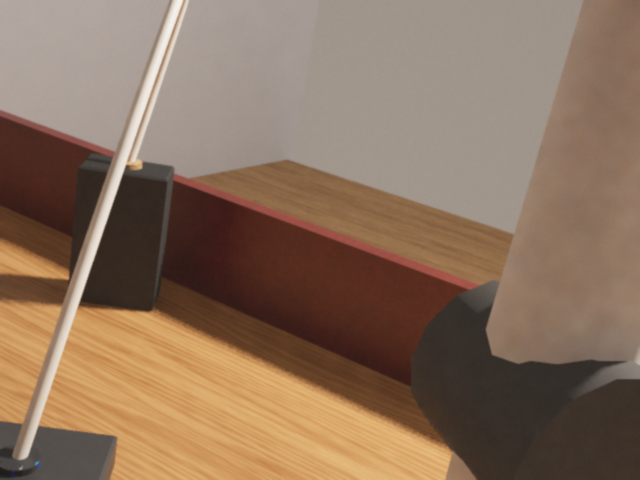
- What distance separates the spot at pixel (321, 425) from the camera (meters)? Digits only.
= 0.708
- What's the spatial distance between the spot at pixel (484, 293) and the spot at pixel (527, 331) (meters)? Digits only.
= 0.062
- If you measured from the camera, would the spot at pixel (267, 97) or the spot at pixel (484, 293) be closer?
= spot at pixel (484, 293)
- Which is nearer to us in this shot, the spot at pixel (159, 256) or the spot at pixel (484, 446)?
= spot at pixel (484, 446)
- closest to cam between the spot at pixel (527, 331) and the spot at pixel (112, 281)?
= spot at pixel (527, 331)
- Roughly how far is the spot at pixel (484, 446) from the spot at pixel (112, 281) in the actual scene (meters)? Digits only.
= 0.524
